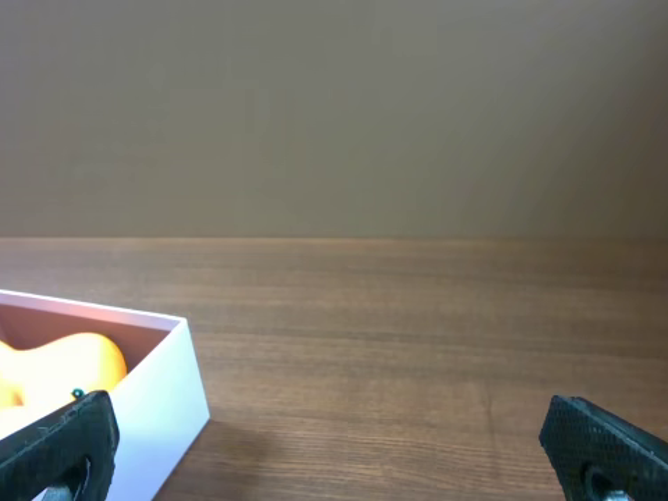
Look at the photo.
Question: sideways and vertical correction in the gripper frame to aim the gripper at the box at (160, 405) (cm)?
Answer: 11.6cm to the left and 13.5cm down

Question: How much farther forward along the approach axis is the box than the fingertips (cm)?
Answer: 14.3cm

